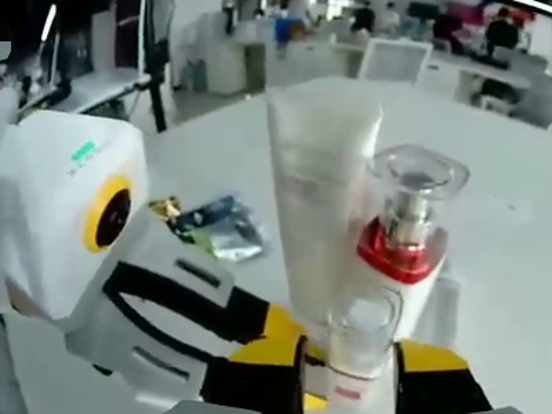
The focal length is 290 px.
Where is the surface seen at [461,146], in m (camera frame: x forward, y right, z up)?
(0.492, 0.364, 0.123)

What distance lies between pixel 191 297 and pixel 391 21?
4066mm

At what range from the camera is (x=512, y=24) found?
87.83 inches

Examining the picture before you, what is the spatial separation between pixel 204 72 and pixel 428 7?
2.958 metres

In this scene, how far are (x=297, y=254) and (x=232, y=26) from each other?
11.829 feet

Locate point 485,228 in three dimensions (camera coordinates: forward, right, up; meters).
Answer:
(0.297, 0.257, -0.028)

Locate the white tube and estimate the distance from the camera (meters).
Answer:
(322, 184), 0.137 meters

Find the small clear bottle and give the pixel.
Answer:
[360,345]

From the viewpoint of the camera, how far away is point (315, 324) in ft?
0.664

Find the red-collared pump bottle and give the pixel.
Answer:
[405, 232]

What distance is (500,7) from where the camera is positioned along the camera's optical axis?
86.89 inches

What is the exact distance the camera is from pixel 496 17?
2.307m

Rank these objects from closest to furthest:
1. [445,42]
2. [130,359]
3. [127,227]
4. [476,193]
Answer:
[130,359], [127,227], [476,193], [445,42]

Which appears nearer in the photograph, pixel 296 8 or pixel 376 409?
pixel 376 409

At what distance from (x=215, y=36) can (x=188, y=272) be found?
3650mm

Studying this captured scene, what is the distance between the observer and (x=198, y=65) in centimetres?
336.5

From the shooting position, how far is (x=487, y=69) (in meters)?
1.803

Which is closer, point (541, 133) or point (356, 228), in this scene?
point (356, 228)

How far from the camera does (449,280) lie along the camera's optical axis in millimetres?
246

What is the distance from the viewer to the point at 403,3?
2863 millimetres
